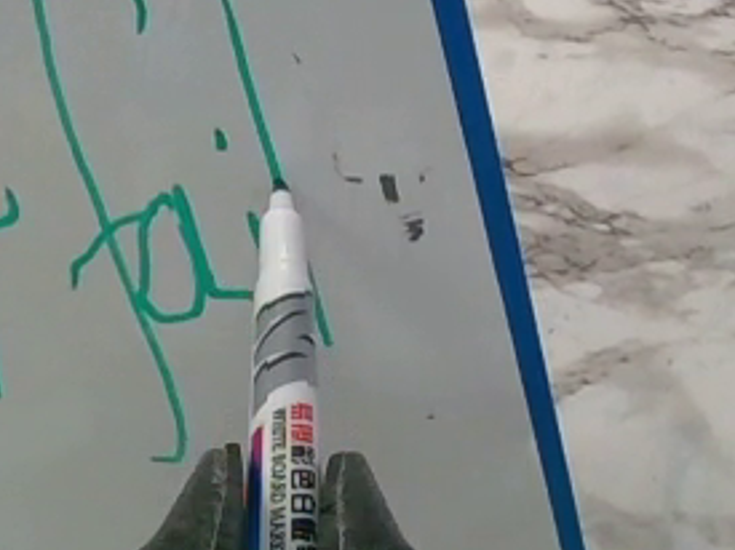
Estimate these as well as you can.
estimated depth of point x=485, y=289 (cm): 21.3
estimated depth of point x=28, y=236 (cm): 20.5
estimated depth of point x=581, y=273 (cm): 38.7
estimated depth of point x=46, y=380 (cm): 22.3
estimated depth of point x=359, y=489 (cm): 12.6
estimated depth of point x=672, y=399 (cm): 35.1
